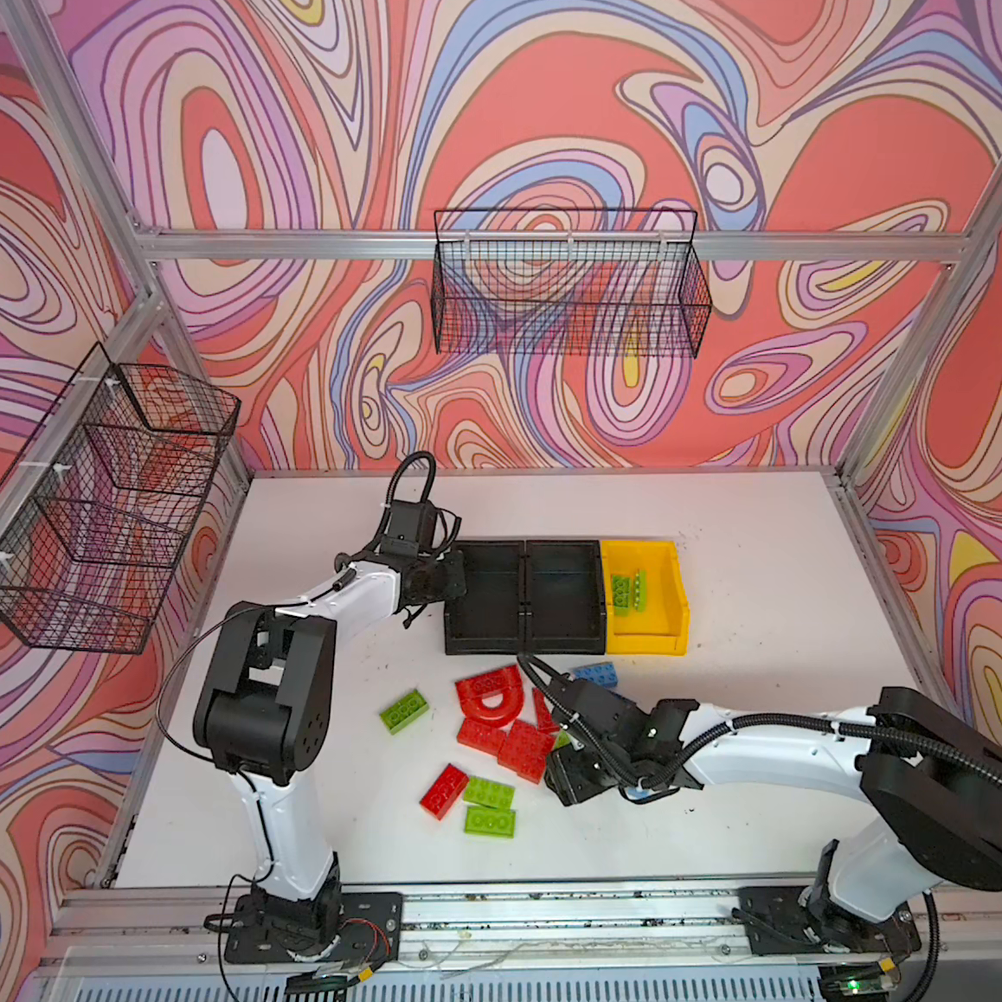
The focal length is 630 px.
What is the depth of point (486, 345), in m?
1.09
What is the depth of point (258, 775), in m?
0.53
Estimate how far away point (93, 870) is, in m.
0.82
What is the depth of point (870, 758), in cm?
46.5
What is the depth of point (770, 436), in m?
1.25
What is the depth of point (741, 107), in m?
0.83
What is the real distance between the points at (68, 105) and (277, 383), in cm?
44.9
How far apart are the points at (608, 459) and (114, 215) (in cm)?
88.3
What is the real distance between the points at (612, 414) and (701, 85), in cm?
52.3
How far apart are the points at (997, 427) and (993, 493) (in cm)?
9.2
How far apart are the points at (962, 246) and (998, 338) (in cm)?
15.9
